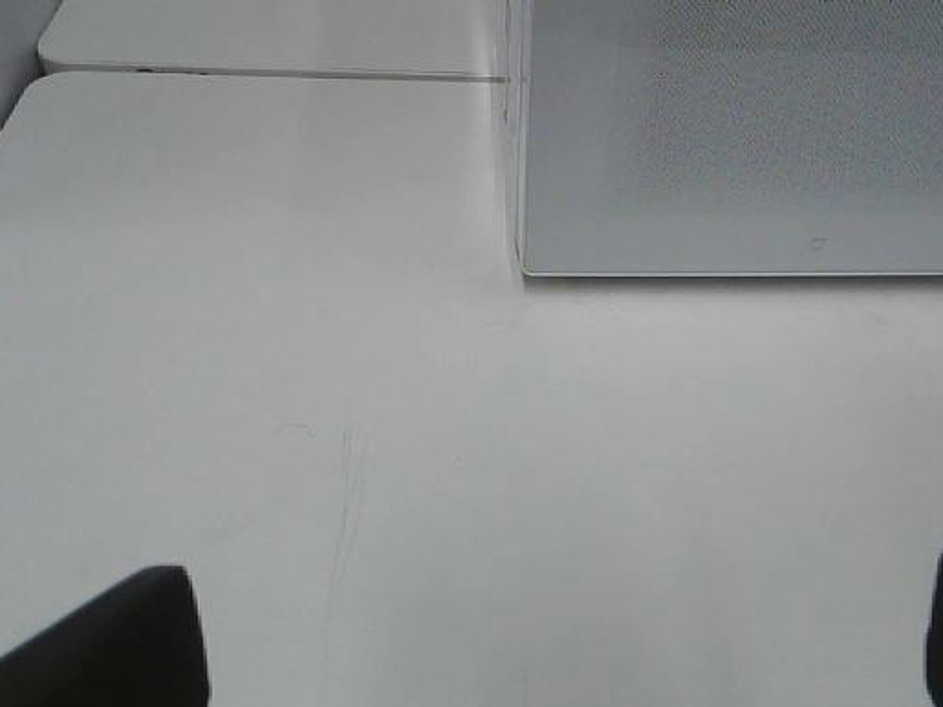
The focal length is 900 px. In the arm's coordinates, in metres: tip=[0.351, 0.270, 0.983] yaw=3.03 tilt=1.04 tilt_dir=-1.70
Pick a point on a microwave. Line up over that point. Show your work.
Microwave: at (687, 136)
Where the gripper would land: below the image
Offset right in the image ≈ 0.065 m
Offset up in the image ≈ 0.344 m
Image right, in the arm's axes = (cos(yaw), sin(yaw)) = (cos(3.03), sin(3.03)) = (-0.994, 0.111)
Image up, in the arm's axes = (-sin(yaw), cos(yaw)) = (-0.111, -0.994)
Move = offset right × image right + offset up × image up = 0.065 × (-0.994, 0.111) + 0.344 × (-0.111, -0.994) = (-0.103, -0.335) m
Target = tip + move = (0.351, 0.270) + (-0.103, -0.335) = (0.248, -0.065) m
Distance to move = √((-0.103)² + (-0.335)²) = 0.350 m
Lined up before the move (within 0.02 m)? 0.350 ≥ 0.02, so no
